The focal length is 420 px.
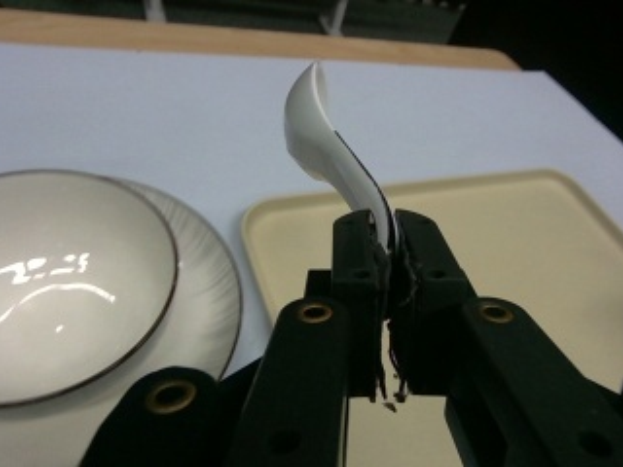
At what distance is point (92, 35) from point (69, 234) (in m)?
0.326

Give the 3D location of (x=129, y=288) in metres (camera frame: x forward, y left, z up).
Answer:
(0.238, 0.099, -0.030)

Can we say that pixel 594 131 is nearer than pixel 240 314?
No

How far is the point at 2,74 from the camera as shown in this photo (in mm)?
358

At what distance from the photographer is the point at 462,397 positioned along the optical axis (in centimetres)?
7.1

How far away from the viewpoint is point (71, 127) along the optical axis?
1.110 feet

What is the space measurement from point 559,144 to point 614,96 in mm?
536

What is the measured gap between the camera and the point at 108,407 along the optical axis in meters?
0.210

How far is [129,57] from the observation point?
41.5 centimetres

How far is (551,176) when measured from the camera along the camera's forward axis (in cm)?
44.9

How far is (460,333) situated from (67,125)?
1.170ft

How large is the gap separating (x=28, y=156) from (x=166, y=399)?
31.8 cm

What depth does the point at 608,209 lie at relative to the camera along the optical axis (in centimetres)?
44.9

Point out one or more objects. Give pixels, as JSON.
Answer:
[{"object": "spoon", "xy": [324, 133]}]

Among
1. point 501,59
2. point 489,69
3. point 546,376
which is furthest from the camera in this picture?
point 501,59

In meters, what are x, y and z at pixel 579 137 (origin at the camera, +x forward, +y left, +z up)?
(0.543, -0.361, 0.130)

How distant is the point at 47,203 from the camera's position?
0.714 ft

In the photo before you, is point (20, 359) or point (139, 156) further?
point (139, 156)
